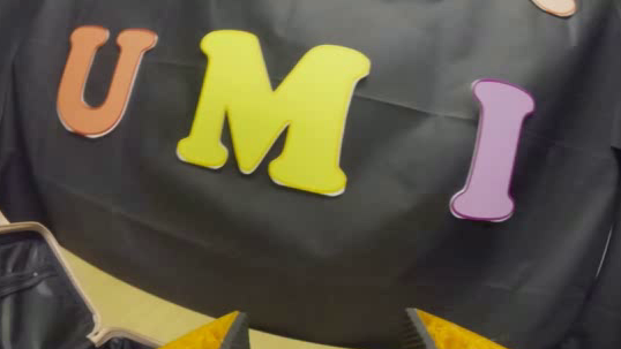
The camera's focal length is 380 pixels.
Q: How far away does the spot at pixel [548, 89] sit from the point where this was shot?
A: around 28.2 inches
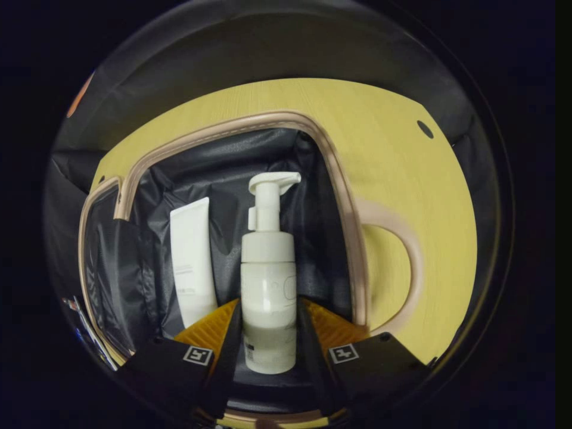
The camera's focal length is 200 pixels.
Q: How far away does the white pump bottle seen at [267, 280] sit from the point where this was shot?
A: around 4.3 inches
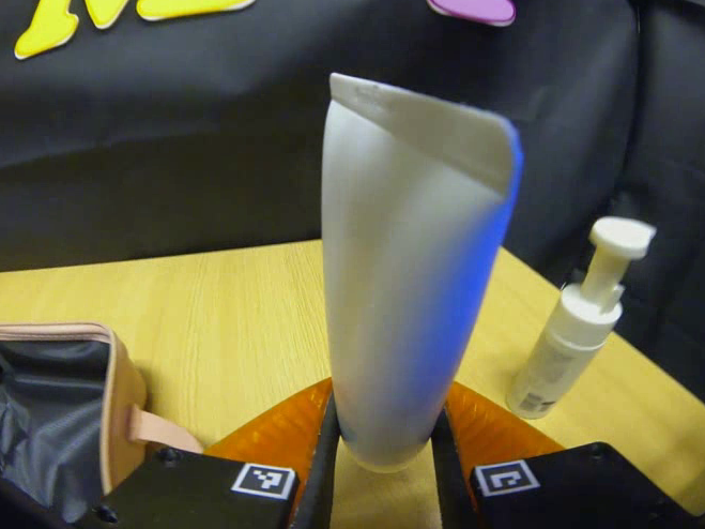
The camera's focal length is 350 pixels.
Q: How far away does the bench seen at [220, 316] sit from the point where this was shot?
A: around 12.9 inches
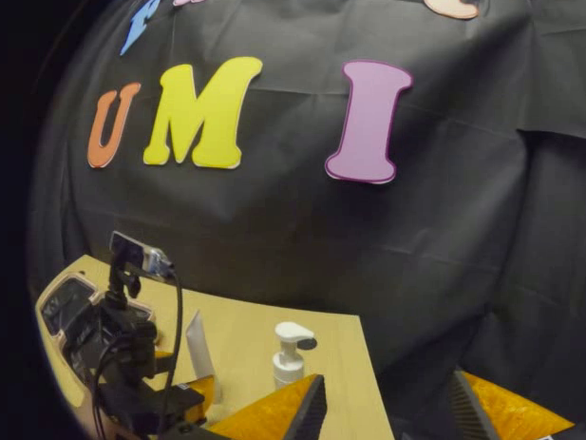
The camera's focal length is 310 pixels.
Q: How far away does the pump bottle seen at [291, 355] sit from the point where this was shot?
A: around 15.5 inches
